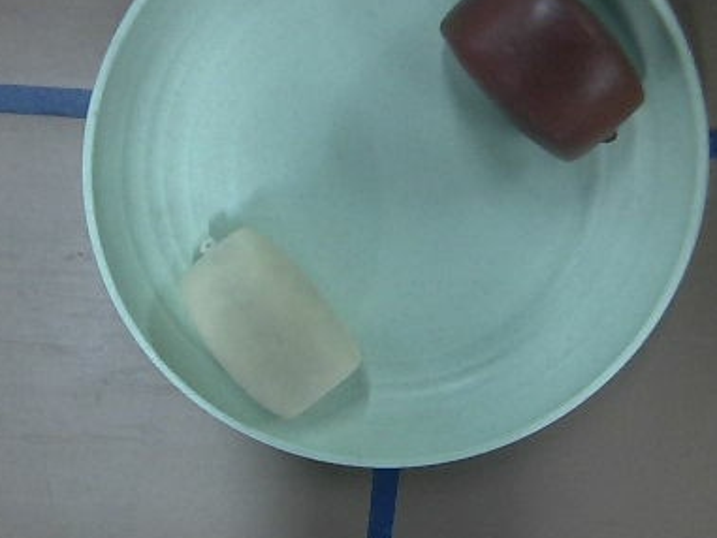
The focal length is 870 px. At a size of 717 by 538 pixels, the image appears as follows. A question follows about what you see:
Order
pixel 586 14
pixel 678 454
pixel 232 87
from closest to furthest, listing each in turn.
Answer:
pixel 586 14, pixel 232 87, pixel 678 454

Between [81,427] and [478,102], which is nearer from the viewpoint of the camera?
[478,102]

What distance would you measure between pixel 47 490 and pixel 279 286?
0.448 feet

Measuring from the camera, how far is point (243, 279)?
281 millimetres

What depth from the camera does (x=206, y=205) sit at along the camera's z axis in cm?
30.0

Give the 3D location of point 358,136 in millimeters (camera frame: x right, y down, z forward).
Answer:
(0, -45, 297)

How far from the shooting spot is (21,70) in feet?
0.938

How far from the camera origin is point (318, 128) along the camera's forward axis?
29.6cm

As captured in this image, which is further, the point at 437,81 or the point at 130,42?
the point at 437,81

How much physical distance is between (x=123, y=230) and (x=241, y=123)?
54 millimetres

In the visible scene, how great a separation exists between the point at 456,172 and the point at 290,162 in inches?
2.25

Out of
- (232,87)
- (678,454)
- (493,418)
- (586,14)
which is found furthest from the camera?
(678,454)

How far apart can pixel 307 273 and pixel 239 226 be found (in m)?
0.029

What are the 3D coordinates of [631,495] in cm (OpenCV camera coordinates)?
(10.6, 8.9, 34.9)

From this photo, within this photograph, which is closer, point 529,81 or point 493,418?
point 529,81

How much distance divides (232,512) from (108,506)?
4.9 centimetres

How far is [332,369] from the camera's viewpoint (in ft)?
0.931

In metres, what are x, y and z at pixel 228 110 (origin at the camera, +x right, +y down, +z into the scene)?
(-0.044, -0.054, 0.291)

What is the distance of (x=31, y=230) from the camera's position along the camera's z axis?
303mm

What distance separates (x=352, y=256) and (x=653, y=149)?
0.106 m

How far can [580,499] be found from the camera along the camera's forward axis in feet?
1.142

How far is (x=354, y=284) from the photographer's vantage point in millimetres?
313

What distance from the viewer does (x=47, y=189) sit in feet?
0.979
